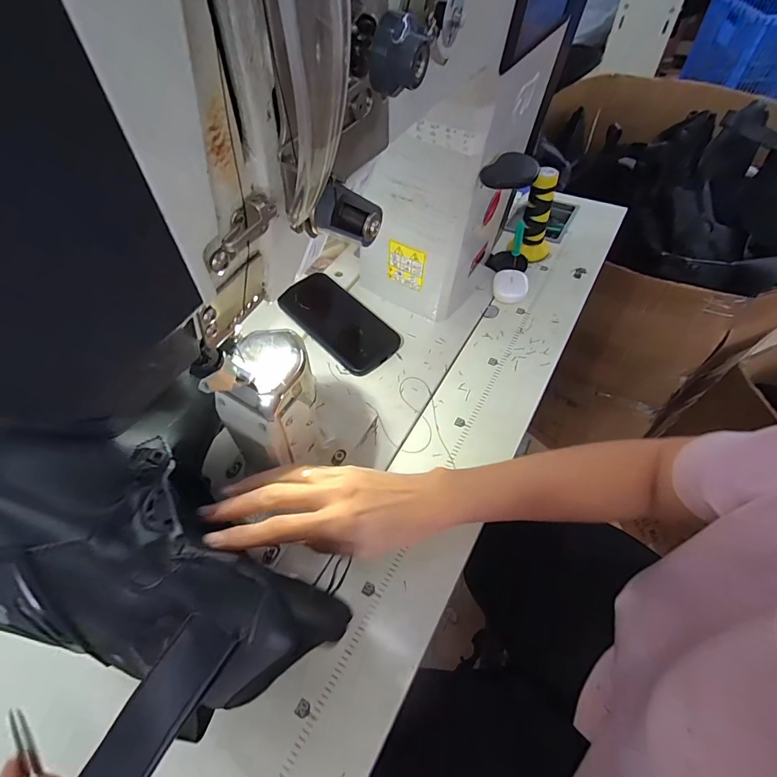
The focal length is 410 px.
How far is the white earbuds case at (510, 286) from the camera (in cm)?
57.7
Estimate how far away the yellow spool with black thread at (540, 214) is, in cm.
58.3
